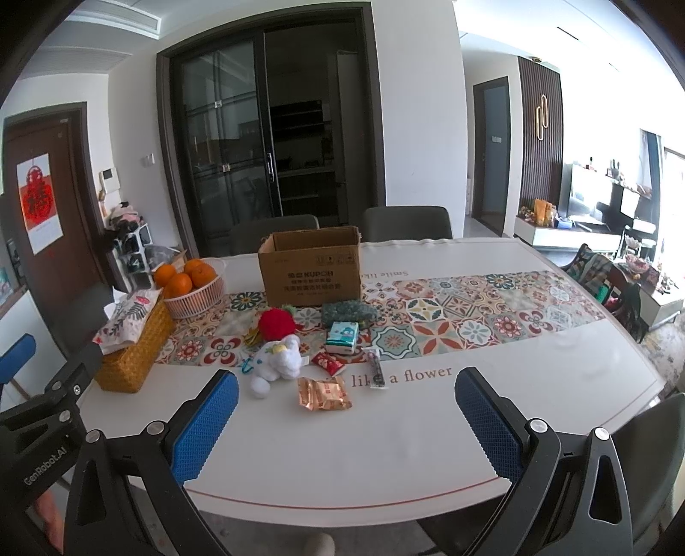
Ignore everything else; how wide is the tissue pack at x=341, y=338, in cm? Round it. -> 6 centimeters.
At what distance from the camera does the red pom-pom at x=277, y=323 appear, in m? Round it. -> 0.52 meters.
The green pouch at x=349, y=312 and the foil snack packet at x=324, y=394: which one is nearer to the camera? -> The foil snack packet.
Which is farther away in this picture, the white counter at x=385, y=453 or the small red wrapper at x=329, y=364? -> The small red wrapper.
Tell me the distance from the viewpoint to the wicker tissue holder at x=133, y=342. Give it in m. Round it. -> 0.37 meters.
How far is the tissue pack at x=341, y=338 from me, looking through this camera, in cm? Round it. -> 50 centimeters.
